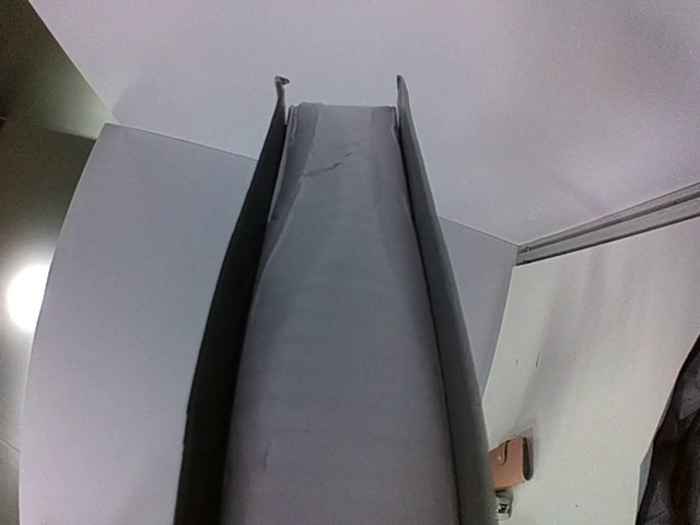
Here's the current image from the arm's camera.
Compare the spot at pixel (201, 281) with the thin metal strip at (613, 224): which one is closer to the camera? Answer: the thin metal strip at (613, 224)
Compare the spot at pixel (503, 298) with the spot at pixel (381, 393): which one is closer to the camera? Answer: the spot at pixel (381, 393)
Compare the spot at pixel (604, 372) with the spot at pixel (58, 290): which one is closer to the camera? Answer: the spot at pixel (604, 372)
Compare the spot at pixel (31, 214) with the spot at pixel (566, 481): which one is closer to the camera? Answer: the spot at pixel (566, 481)
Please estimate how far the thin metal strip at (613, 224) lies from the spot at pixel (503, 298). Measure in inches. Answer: 12.3 in
